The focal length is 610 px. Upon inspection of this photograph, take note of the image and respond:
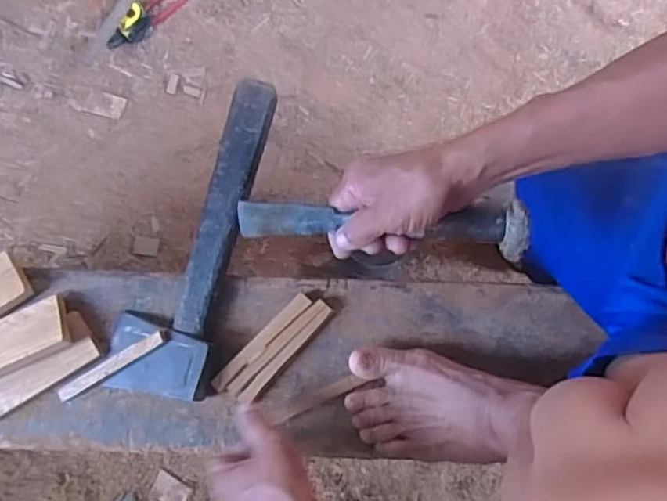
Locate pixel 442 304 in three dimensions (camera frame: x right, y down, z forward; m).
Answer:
(0.110, 0.054, 0.615)

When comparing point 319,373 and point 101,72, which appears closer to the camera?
point 319,373

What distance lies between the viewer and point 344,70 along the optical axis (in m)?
1.283

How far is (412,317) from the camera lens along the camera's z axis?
61.2 cm

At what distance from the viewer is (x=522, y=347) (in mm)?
605

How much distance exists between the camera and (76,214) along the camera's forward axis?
1246mm

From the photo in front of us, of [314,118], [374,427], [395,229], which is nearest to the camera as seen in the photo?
[395,229]

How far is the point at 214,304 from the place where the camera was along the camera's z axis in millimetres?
617

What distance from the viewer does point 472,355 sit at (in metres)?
0.605

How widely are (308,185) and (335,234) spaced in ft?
2.483

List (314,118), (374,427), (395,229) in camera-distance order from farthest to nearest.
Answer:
(314,118)
(374,427)
(395,229)

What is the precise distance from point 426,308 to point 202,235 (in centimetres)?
23.6

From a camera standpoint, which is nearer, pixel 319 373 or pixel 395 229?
pixel 395 229

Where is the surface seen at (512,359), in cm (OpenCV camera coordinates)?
(17.7, 10.8, 60.3)

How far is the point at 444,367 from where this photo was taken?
56.8cm

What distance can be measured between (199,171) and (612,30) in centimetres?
92.1

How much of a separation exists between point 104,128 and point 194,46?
25.5 centimetres

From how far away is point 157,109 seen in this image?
128.9 centimetres

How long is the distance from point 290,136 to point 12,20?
64.6 centimetres

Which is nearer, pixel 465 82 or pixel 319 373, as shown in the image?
pixel 319 373

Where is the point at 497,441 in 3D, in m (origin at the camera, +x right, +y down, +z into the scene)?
(0.141, 0.164, 0.525)

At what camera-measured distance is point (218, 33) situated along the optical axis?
4.229 ft

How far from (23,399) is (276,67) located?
2.879ft
